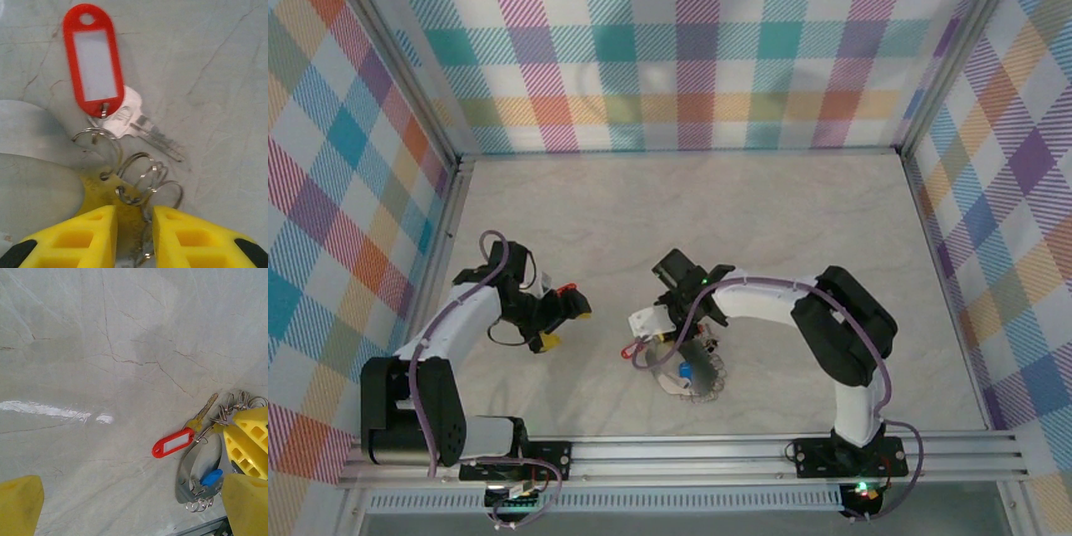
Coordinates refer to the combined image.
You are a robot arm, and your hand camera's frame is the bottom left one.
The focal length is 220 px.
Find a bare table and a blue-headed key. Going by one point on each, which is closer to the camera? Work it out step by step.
Bare table: at (94, 335), depth ≈ 12.3 cm
Blue-headed key: at (211, 478), depth ≈ 29.0 cm
Comparison: 12.3 < 29.0
Closer to the camera: bare table
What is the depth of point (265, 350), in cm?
22.1
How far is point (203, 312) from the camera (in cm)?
15.5
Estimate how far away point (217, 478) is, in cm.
29.7
